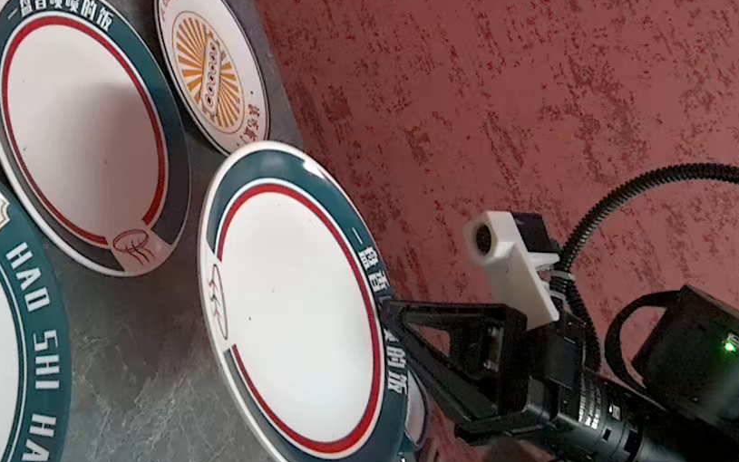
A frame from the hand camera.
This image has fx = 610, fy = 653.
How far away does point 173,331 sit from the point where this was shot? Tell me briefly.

Depth: 15.5 inches.

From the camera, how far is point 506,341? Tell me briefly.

Maybe 17.1 inches.

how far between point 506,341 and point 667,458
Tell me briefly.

My estimate is 3.9 inches.

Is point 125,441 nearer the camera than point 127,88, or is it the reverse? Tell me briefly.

Point 125,441, I think.

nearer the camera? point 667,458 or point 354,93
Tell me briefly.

Point 667,458 is closer to the camera.

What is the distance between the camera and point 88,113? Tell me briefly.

I'd estimate 13.9 inches.

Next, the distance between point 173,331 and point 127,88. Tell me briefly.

~6.2 inches

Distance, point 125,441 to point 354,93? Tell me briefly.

About 20.9 inches, straight-line.

